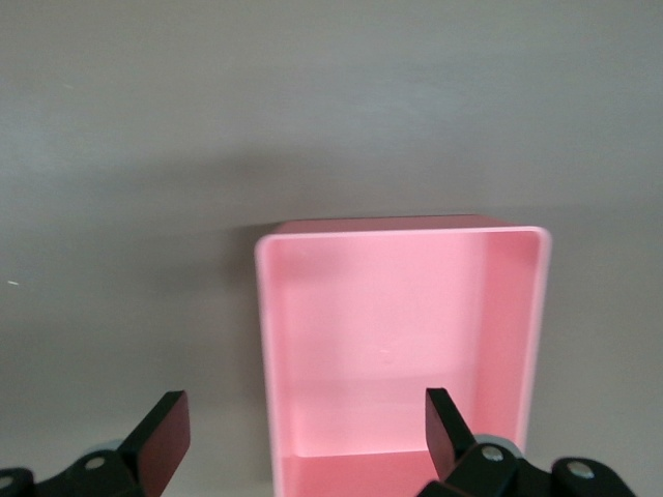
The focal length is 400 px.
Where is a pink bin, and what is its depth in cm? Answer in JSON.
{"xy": [383, 310], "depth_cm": 44.9}
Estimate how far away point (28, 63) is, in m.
0.367
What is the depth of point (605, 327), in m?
0.469
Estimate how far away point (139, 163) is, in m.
0.395
